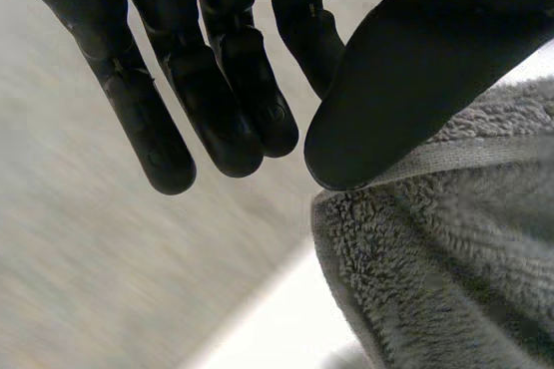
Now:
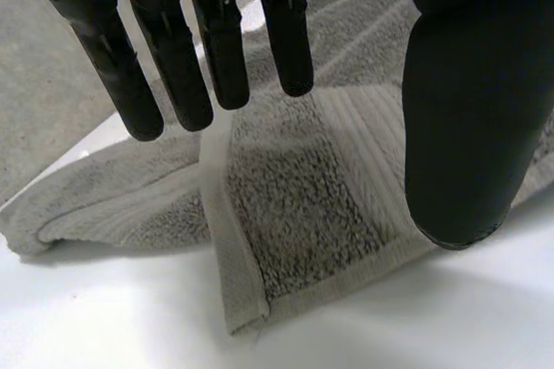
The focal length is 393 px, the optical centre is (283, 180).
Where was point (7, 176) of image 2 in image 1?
[171, 363]
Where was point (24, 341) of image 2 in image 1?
out of view
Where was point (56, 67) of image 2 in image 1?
[219, 250]
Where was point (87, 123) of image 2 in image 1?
[243, 302]
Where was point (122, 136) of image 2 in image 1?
[284, 333]
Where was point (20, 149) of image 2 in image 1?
[184, 335]
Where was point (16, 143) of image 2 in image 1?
[181, 329]
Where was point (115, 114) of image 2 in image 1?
[269, 291]
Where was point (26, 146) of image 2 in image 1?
[189, 331]
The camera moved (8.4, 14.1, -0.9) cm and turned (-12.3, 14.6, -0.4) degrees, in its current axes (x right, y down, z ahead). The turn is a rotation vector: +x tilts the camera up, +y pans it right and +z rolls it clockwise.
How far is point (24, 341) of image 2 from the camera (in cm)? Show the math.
In image 1: out of view, so can't triangulate
Depth by eye ≈ 25.5 cm
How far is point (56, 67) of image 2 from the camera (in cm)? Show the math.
In image 1: (219, 250)
Lens distortion: small
With the camera's turn undone = (219, 250) rotated by (12.3, -14.6, 0.4) degrees = (111, 166)
Shift in y = 166 - 67 = 99 px
Pixels from centre = 166 - 180 = -14 px
Depth = (focal length · move down - pixels from centre · move ahead) / shift = (393 · 14.1 - (-14) · (-0.9)) / 99 = (5541.3 - 12.6) / 99 = 5528.7 / 99 = 55.8 cm
